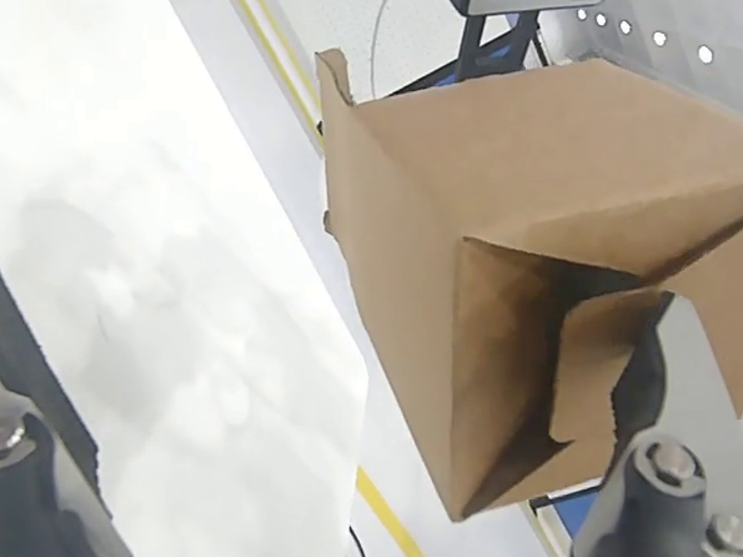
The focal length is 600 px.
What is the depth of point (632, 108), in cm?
14.2
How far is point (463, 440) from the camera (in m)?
0.14
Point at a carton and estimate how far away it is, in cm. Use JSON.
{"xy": [576, 189], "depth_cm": 11.4}
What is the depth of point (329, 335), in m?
0.67
